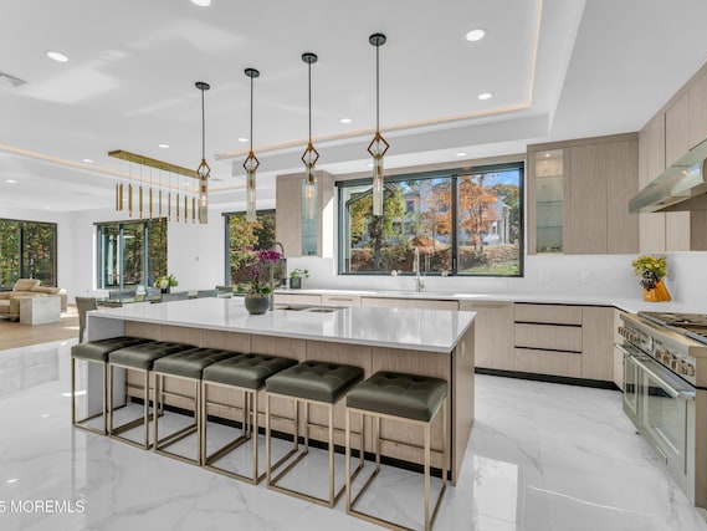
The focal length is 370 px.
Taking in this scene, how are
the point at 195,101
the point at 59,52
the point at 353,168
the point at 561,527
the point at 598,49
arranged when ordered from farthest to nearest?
the point at 353,168, the point at 195,101, the point at 59,52, the point at 598,49, the point at 561,527

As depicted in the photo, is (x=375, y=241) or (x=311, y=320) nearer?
(x=311, y=320)

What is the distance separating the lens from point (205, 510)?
1923mm

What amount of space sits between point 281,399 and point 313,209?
1.40 metres

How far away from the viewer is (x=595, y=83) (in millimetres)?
2670

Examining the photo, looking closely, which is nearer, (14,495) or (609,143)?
(14,495)

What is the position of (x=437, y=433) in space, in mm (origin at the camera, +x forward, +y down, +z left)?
(2213, 996, -503)

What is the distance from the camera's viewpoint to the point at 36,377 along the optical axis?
4.19m

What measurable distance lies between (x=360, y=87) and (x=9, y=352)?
6040 mm

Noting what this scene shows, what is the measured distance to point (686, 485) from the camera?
186 cm

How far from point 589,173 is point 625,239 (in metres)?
0.75

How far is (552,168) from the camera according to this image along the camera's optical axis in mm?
3974

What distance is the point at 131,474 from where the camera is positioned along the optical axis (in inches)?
88.2

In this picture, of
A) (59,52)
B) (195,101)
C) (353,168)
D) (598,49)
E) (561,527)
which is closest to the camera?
(561,527)

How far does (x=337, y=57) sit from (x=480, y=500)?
116 inches

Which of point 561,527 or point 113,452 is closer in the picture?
point 561,527

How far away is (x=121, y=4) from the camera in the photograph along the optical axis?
2169 mm

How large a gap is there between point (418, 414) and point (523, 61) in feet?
8.60

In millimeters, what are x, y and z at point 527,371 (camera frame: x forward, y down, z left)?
(3892, 1106, -1825)

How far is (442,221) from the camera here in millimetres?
5017

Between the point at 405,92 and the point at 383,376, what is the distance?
8.00 ft

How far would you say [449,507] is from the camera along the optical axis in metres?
1.94

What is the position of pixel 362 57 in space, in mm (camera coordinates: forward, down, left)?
(2701, -1500, -65)
